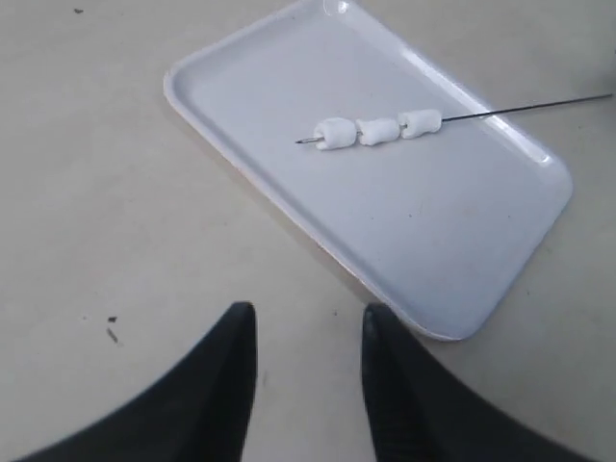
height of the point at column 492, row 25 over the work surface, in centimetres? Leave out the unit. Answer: 0.0
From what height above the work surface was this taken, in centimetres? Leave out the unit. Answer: 25.4
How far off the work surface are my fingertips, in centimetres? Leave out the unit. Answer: 13.8
